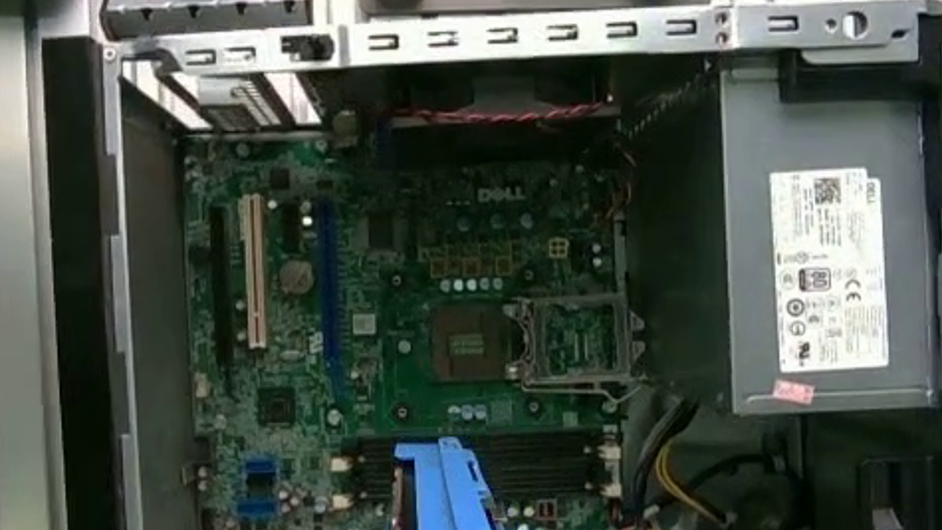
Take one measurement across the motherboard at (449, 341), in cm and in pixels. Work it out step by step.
True span: about 24.6 cm
Opposite edges: (191, 349), (629, 337)
Span in pixels = sqrt((629 - 191)^2 + (349 - 337)^2) = 438 px
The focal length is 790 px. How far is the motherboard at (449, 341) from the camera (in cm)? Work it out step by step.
Distance = focal length * true span / span in pixels = 790 * 24.6 / 438 = 44.4 cm
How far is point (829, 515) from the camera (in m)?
0.425
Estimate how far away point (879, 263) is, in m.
0.302
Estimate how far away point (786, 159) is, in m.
0.303
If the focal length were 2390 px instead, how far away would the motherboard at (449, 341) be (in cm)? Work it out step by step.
Distance = focal length * true span / span in pixels = 2390 * 24.6 / 438 = 134.2 cm
